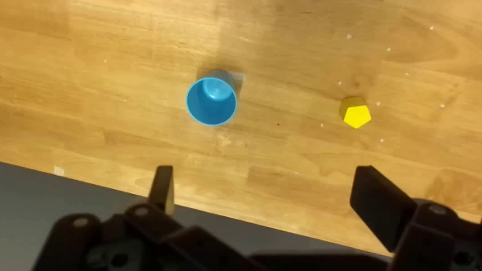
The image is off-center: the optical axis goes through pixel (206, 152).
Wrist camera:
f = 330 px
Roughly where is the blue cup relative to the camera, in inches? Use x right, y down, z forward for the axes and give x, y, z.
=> 0.4, -3.6, 23.5
